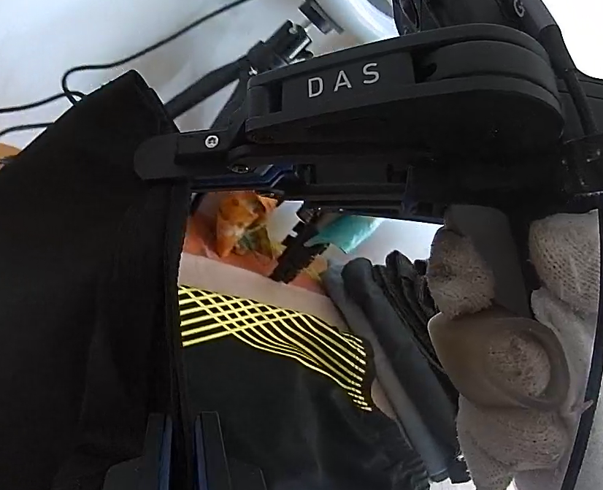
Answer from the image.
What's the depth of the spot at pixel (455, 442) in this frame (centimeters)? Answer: approximately 38.7 centimeters
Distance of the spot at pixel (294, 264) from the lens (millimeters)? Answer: approximately 434 millimeters
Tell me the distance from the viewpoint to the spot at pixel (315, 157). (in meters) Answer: approximately 0.139 meters
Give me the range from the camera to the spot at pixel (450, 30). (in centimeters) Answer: approximately 9.4 centimeters
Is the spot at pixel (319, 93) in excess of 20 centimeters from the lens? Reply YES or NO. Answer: NO
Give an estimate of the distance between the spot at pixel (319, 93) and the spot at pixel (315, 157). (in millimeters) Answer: approximately 28 millimeters
